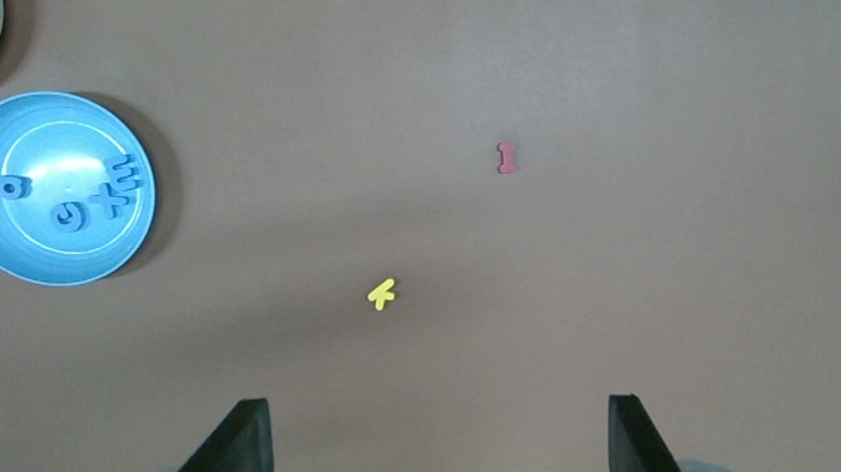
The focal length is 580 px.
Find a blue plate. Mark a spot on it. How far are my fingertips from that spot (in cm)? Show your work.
Where the fingertips would meet: pixel (440, 405), depth ≈ 16.4 cm
Blue plate: pixel (78, 183), depth ≈ 59.7 cm
Ahead = object depth − fingertip depth = 59.7 − 16.4 = 43.3 cm
Right of the fingertips ≈ -40.9 cm
Down from the fingertips ≈ -7.4 cm
Straight-line distance = √(ahead² + right² + down²) = √(43.3² + (-40.9)² + (-7.4)²) = 60.0 cm
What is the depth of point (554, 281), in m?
0.636
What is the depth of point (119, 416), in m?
0.633
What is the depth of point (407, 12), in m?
0.596
